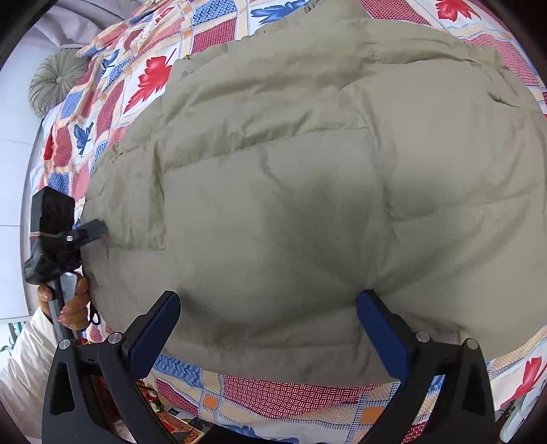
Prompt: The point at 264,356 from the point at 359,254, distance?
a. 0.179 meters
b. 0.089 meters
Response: b

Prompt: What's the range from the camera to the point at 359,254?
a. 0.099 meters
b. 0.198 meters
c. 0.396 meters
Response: a

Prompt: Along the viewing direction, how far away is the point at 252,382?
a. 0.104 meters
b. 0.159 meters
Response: b

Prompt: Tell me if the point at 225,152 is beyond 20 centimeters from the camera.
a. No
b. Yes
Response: a

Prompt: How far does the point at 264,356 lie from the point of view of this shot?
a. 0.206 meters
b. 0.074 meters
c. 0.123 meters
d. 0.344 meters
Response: c

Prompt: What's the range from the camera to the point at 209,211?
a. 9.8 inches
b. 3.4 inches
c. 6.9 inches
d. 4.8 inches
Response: d

